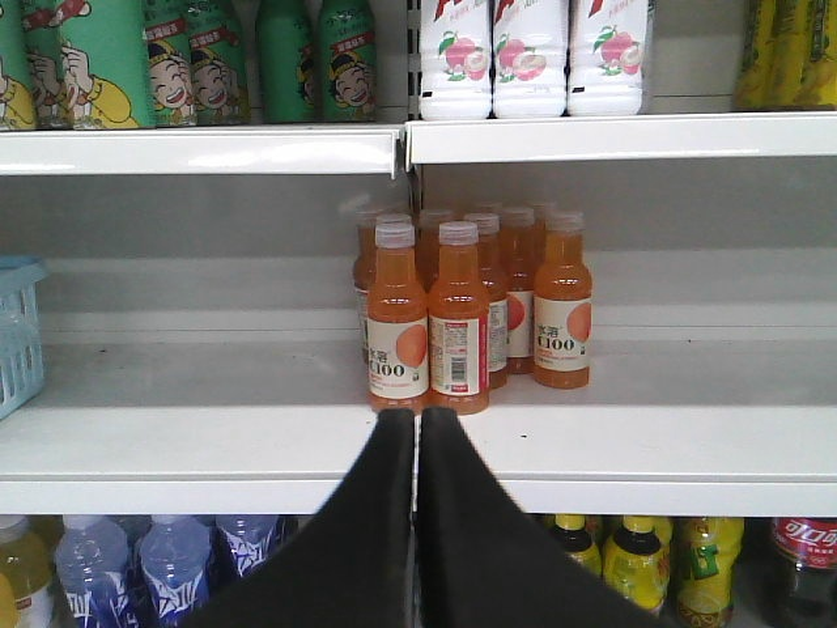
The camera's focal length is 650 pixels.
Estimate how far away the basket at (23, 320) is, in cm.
71.2
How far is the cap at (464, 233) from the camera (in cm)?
65.0
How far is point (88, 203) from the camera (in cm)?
86.2
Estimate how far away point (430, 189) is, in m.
0.85
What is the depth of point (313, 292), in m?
0.88
